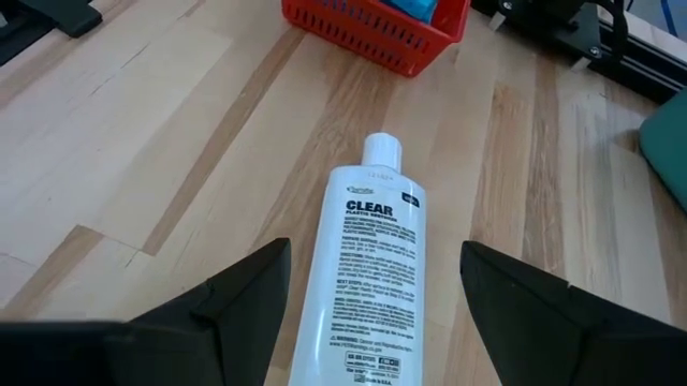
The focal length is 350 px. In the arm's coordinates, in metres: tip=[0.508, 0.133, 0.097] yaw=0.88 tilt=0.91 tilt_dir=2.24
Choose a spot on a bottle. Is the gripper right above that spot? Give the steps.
Bottle: at (359, 343)
Going straight down, the gripper lands at: (322, 307)
Error right in the picture ≈ 0.019 m
Error up in the picture ≈ -0.017 m
Picture right, in the arm's axes = (cos(yaw), sin(yaw)) = (cos(0.88), sin(0.88)) = (0.637, 0.771)
Picture up, in the arm's axes = (-sin(yaw), cos(yaw)) = (-0.771, 0.637)
Move = error right × picture right + error up × picture up = 0.019 × (0.637, 0.771) + (-0.017) × (-0.771, 0.637) = (0.025, 0.004) m
Goal = tip + move = (0.508, 0.133) + (0.025, 0.004) = (0.533, 0.137) m
Length of the move = √(0.025² + 0.004²) = 0.025 m
Lined up (within 0.02 m)? 0.025 ≥ 0.02, so no
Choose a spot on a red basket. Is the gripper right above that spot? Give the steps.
Red basket: at (361, 25)
Going straight down, the gripper lands at: (322, 307)
Error right in the picture ≈ 0.020 m
Error up in the picture ≈ 0.214 m
Picture right, in the arm's axes = (cos(yaw), sin(yaw)) = (cos(0.88), sin(0.88)) = (0.637, 0.771)
Picture up, in the arm's axes = (-sin(yaw), cos(yaw)) = (-0.771, 0.637)
Move = error right × picture right + error up × picture up = 0.020 × (0.637, 0.771) + 0.214 × (-0.771, 0.637) = (-0.152, 0.152) m
Goal = tip + move = (0.508, 0.133) + (-0.152, 0.152) = (0.356, 0.285) m
Length of the move = √((-0.152)² + 0.152²) = 0.215 m
Lined up (within 0.02 m)? 0.215 ≥ 0.02, so no
